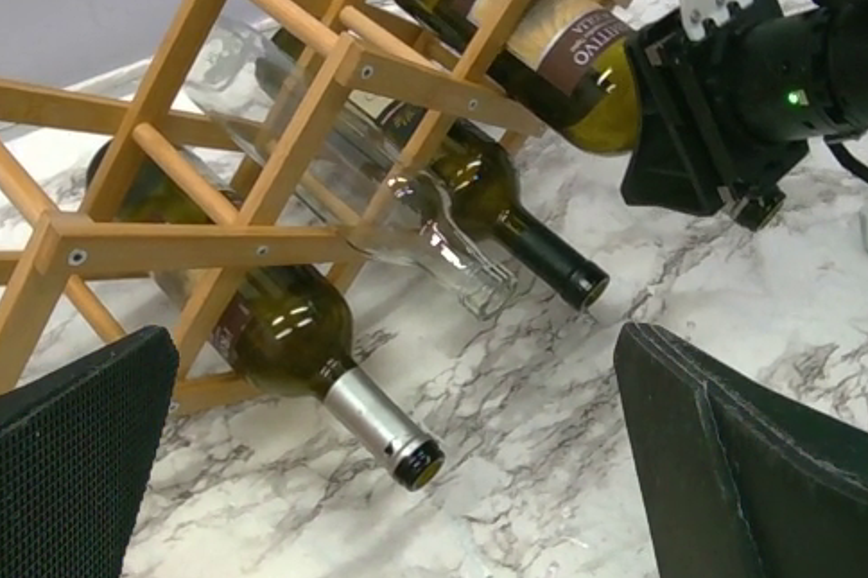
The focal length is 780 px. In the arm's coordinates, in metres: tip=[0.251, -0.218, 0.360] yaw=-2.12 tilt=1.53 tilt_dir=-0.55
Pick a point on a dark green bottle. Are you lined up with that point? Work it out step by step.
Dark green bottle: at (474, 166)
Going straight down, the gripper lands: below the image
Error right in the image ≈ 0.040 m
Error up in the image ≈ 0.262 m
Image right, in the arm's axes = (cos(yaw), sin(yaw)) = (cos(-2.12), sin(-2.12)) = (-0.522, -0.853)
Image up, in the arm's axes = (-sin(yaw), cos(yaw)) = (0.853, -0.522)
Move = error right × image right + error up × image up = 0.040 × (-0.522, -0.853) + 0.262 × (0.853, -0.522) = (0.203, -0.171) m
Target = tip + move = (0.251, -0.218) + (0.203, -0.171) = (0.454, -0.389) m
Distance to move = √(0.203² + (-0.171)²) = 0.265 m
Lined up (within 0.02 m)? 0.265 ≥ 0.02, so no
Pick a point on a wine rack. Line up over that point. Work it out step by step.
Wine rack: at (370, 52)
Going straight down, the gripper lands: below the image
Error right in the image ≈ -0.018 m
Error up in the image ≈ 0.209 m
Image right, in the arm's axes = (cos(yaw), sin(yaw)) = (cos(-2.12), sin(-2.12)) = (-0.522, -0.853)
Image up, in the arm's axes = (-sin(yaw), cos(yaw)) = (0.853, -0.522)
Move = error right × image right + error up × image up = -0.018 × (-0.522, -0.853) + 0.209 × (0.853, -0.522) = (0.188, -0.094) m
Target = tip + move = (0.251, -0.218) + (0.188, -0.094) = (0.439, -0.312) m
Distance to move = √(0.188² + (-0.094)²) = 0.210 m
Lined up before moving (within 0.02 m)? 0.210 ≥ 0.02, so no
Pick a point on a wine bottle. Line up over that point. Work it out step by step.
Wine bottle: at (280, 340)
Going straight down, the gripper lands: below the image
Error right in the image ≈ -0.069 m
Error up in the image ≈ 0.141 m
Image right, in the arm's axes = (cos(yaw), sin(yaw)) = (cos(-2.12), sin(-2.12)) = (-0.522, -0.853)
Image up, in the arm's axes = (-sin(yaw), cos(yaw)) = (0.853, -0.522)
Move = error right × image right + error up × image up = -0.069 × (-0.522, -0.853) + 0.141 × (0.853, -0.522) = (0.156, -0.015) m
Target = tip + move = (0.251, -0.218) + (0.156, -0.015) = (0.407, -0.233) m
Distance to move = √(0.156² + (-0.015)²) = 0.157 m
Lined up before moving (within 0.02 m)? 0.157 ≥ 0.02, so no
